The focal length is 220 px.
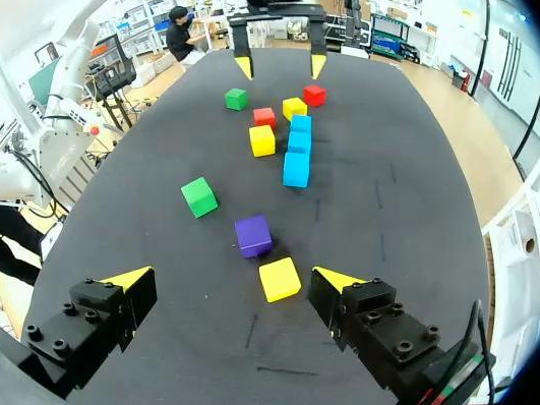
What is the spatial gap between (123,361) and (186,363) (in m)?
0.077

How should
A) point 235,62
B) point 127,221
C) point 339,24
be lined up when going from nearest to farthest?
point 127,221
point 235,62
point 339,24

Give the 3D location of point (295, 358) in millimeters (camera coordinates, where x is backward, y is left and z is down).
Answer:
(-160, -29, 144)

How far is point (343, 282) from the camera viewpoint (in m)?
0.085

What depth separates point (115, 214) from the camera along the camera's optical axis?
0.815 feet

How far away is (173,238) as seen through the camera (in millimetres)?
230

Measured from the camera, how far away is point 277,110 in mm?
368

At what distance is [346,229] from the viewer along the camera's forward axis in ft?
0.769

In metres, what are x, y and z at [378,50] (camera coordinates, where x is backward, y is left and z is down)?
(-2.803, -2.102, -2.684)

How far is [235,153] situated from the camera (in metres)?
0.306

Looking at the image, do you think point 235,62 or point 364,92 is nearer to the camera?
point 364,92

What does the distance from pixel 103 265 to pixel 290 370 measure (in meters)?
0.250

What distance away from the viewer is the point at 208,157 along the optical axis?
11.95 inches

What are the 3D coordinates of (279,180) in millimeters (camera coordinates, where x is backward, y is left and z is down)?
(-275, -12, -28)

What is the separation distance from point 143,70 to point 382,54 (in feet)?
13.280

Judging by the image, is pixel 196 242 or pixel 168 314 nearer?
pixel 168 314

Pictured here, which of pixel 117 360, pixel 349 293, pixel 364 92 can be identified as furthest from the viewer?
pixel 364 92

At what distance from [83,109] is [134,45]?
15.610 feet

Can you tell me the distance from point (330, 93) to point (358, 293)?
43.9cm

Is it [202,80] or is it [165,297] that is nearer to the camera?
[165,297]

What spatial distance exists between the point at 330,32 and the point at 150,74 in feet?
9.804

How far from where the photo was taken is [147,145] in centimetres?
33.1

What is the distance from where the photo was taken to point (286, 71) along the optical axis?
0.473m
